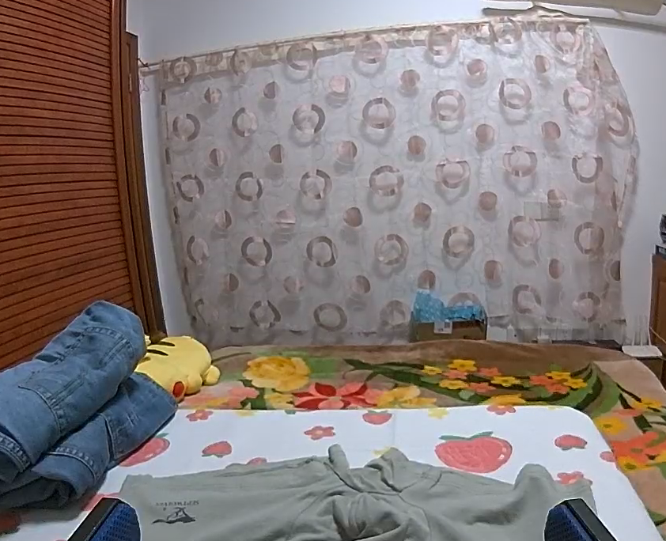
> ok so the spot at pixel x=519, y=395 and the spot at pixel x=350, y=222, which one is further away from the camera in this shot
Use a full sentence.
Of the spot at pixel x=519, y=395 and the spot at pixel x=350, y=222, the camera is farther from the spot at pixel x=350, y=222.
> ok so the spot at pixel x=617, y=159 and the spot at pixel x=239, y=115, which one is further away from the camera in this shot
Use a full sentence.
Of the spot at pixel x=617, y=159 and the spot at pixel x=239, y=115, the camera is farther from the spot at pixel x=239, y=115.
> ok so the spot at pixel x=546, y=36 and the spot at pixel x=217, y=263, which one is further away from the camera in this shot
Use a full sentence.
Of the spot at pixel x=546, y=36 and the spot at pixel x=217, y=263, the camera is farther from the spot at pixel x=217, y=263.
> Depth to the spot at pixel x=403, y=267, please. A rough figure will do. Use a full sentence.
The camera is separated from the spot at pixel x=403, y=267 by 2.2 m.
